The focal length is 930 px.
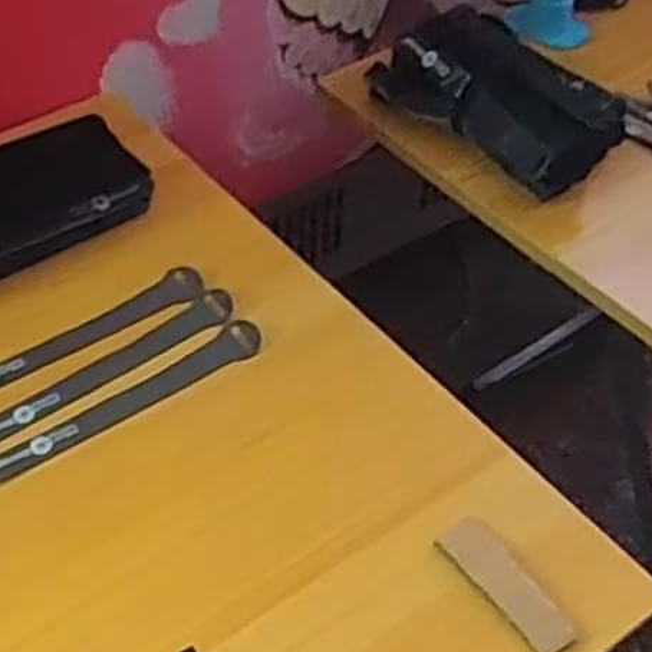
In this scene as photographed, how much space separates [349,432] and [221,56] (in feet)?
1.456

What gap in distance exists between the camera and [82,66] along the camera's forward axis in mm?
781

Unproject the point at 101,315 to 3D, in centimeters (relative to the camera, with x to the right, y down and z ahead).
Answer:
(-15.2, -0.7, 62.2)

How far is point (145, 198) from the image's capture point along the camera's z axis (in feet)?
2.235

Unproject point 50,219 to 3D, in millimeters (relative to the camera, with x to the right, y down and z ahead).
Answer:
(-196, -76, 661)

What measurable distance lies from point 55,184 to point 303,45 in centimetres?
34.0

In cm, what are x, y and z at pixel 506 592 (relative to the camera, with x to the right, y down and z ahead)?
(9.6, 14.3, 49.6)

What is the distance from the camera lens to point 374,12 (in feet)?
3.085

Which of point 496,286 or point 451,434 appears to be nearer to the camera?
point 451,434

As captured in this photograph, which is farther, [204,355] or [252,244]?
[252,244]

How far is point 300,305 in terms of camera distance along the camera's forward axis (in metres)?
0.634

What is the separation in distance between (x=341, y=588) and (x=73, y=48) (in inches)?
19.88

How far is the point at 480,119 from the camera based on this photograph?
795 mm

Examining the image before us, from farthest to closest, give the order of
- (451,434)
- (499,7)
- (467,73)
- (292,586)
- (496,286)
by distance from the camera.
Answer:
1. (496,286)
2. (499,7)
3. (467,73)
4. (451,434)
5. (292,586)

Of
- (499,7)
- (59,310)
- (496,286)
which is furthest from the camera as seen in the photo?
(496,286)

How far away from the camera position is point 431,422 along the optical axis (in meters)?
0.568

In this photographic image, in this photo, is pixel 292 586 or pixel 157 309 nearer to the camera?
pixel 292 586

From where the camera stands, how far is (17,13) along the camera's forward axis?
2.351 feet

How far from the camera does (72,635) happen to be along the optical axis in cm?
46.5

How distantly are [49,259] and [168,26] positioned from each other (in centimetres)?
26.9

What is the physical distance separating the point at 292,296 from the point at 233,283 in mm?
42

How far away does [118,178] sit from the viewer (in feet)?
2.241

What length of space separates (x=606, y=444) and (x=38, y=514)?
2.411ft
